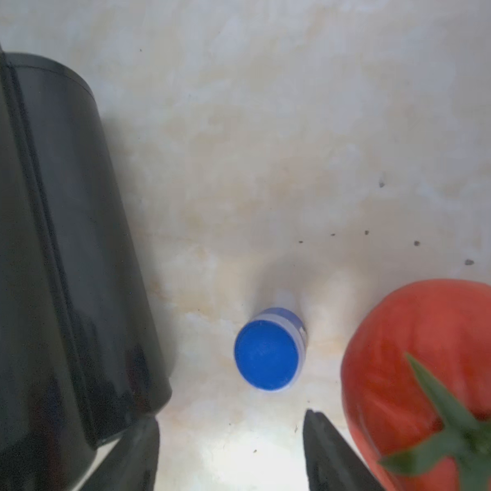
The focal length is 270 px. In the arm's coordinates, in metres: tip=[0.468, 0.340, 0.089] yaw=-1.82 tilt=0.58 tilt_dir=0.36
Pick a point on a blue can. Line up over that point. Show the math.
Blue can: at (268, 349)
Where the gripper would land: (263, 371)
Gap right in the picture ≈ 0.003 m
Gap up in the picture ≈ 0.010 m
Picture right, in the arm's axes = (cos(yaw), sin(yaw)) = (cos(-1.82), sin(-1.82)) = (-0.247, -0.969)
Picture up, in the arm's axes = (-sin(yaw), cos(yaw)) = (0.969, -0.247)
Move = gap right × picture right + gap up × picture up = 0.003 × (-0.247, -0.969) + 0.010 × (0.969, -0.247) = (0.009, -0.005) m
New position = tip + move = (0.468, 0.340) + (0.009, -0.005) = (0.477, 0.335) m
Distance to move = √(0.009² + (-0.005)²) = 0.010 m
Lined up already (within 0.02 m)? 0.010 < 0.02, so yes
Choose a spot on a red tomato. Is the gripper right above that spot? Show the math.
Red tomato: at (461, 361)
Where the gripper would land: (263, 371)
Gap right in the picture ≈ 0.070 m
Gap up in the picture ≈ 0.021 m
Picture right, in the arm's axes = (cos(yaw), sin(yaw)) = (cos(-1.82), sin(-1.82)) = (-0.247, -0.969)
Picture up, in the arm's axes = (-sin(yaw), cos(yaw)) = (0.969, -0.247)
Move = gap right × picture right + gap up × picture up = 0.070 × (-0.247, -0.969) + 0.021 × (0.969, -0.247) = (0.003, -0.073) m
New position = tip + move = (0.468, 0.340) + (0.003, -0.073) = (0.471, 0.267) m
Distance to move = √(0.003² + (-0.073)²) = 0.073 m
Lined up (within 0.02 m)? 0.073 ≥ 0.02, so no
